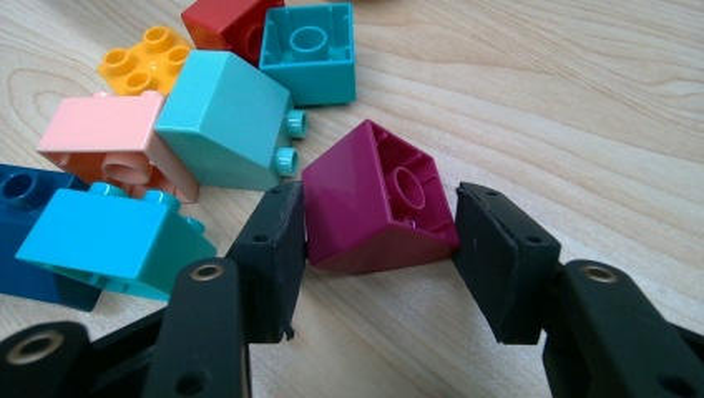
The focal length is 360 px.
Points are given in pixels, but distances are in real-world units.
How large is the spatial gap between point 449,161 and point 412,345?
0.203 feet

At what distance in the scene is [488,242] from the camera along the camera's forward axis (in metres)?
0.077

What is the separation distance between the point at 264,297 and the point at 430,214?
1.90 inches

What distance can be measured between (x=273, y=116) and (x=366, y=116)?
1.45 inches

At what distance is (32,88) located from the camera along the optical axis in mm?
154

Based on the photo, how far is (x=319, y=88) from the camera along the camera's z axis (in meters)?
0.127

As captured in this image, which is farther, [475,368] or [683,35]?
[683,35]

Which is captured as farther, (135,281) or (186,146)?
(186,146)

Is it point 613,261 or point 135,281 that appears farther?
point 613,261

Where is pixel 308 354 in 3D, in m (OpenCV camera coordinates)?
(-0.012, 0.043, 0.099)

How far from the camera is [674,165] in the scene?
0.120 m

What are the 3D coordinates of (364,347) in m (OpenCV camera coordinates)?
(0.004, 0.041, 0.099)

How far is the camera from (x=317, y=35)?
0.129 m

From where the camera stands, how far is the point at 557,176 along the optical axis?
0.394 ft

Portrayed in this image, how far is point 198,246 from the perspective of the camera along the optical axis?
4.06 inches

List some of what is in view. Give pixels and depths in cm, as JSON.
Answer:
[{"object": "magenta brick", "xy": [377, 203], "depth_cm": 7.5}, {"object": "light blue brick", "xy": [112, 237], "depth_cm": 8.4}, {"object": "tabletop", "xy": [581, 106], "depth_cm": 13.3}, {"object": "teal brick", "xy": [224, 120], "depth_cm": 10.4}]

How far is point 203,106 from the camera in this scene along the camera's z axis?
0.330ft

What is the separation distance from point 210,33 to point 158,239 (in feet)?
0.239
